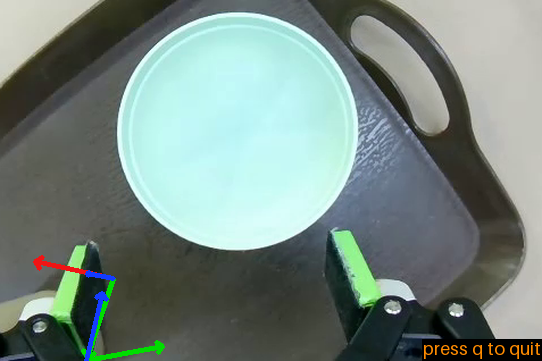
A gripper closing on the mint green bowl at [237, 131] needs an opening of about 11.3 cm.
